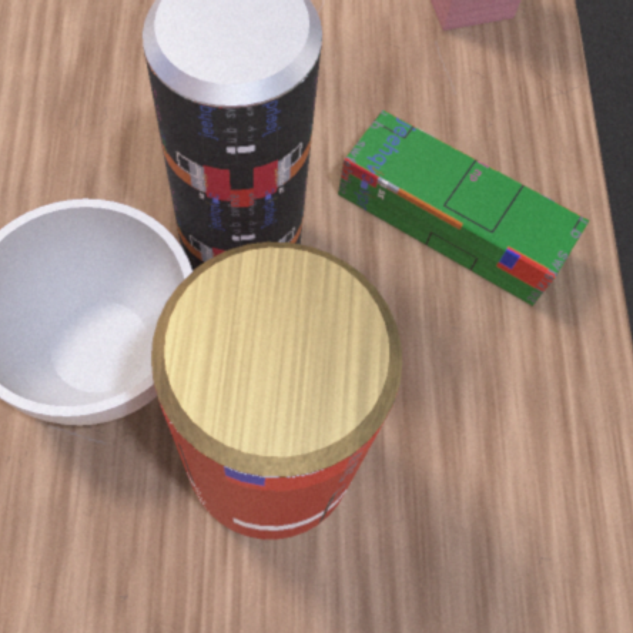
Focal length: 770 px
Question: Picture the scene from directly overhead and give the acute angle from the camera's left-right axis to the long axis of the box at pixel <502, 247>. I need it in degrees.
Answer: 33 deg

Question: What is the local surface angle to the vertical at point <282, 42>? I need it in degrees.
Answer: 90 deg

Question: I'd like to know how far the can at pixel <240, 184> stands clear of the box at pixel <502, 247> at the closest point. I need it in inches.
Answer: 1.0 inches

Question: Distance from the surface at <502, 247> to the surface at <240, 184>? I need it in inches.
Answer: 4.9 inches

